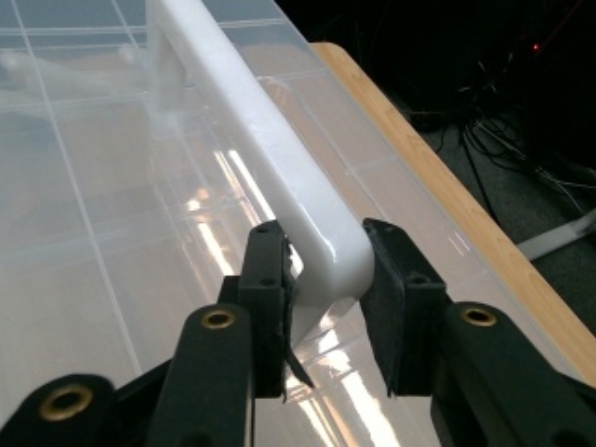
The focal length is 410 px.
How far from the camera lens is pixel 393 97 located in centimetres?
167.6

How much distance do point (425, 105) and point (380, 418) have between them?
1.551 m

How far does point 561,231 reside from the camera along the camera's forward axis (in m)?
1.502

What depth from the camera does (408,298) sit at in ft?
0.250

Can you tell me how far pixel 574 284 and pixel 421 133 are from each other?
77.5 cm

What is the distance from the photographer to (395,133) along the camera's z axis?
50.4 centimetres

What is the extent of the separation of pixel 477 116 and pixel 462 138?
5.70 inches

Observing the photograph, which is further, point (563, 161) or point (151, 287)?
point (563, 161)

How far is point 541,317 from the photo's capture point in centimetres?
39.7

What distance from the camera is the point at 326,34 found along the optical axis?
1466 mm

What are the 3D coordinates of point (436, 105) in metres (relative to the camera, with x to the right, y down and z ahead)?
(0.546, -0.466, 1.600)

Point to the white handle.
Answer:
(270, 159)

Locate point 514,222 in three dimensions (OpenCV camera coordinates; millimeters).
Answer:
(803, -3, 1507)

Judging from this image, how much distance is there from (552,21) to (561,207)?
0.751m

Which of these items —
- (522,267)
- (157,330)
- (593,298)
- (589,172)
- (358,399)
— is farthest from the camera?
(589,172)

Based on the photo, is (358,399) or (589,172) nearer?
(358,399)

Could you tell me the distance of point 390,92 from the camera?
168.8 centimetres

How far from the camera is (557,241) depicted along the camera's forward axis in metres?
1.473
